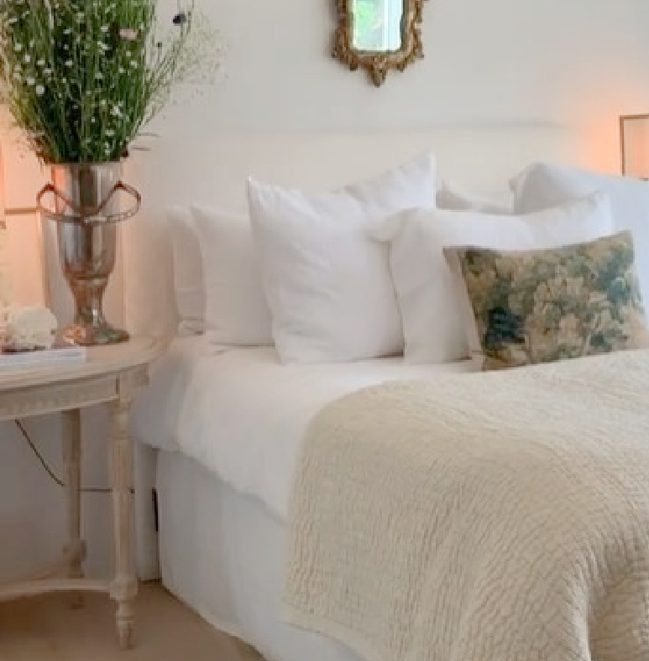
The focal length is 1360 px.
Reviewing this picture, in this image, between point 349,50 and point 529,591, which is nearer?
point 529,591

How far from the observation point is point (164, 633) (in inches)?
129

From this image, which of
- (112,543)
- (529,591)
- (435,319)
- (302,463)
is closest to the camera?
(529,591)

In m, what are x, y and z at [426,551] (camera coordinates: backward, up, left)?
(-2.17, -0.35, -0.16)

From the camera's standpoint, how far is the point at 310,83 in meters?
3.88

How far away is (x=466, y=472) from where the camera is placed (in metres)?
2.13

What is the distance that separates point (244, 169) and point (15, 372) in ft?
3.46

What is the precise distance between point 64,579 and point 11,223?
928mm

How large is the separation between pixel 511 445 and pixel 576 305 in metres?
0.88

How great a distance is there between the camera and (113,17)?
321 centimetres

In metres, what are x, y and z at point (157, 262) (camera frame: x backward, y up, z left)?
(-3.62, 0.18, 0.44)

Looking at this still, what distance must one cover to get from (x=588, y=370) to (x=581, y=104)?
186 centimetres

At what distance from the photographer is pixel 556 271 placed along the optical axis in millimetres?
2956

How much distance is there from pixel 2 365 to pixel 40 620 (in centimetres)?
79

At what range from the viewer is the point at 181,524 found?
348cm

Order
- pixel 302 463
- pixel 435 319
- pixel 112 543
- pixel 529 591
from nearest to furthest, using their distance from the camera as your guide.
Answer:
pixel 529 591
pixel 302 463
pixel 435 319
pixel 112 543

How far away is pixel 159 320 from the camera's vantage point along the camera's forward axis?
3.62 m

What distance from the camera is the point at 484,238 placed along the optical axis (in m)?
3.19

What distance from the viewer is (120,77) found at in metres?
3.23

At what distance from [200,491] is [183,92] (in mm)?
1103

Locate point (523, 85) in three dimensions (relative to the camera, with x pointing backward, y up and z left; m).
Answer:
(-4.19, 0.75, -0.61)

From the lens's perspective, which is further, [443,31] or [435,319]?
[443,31]
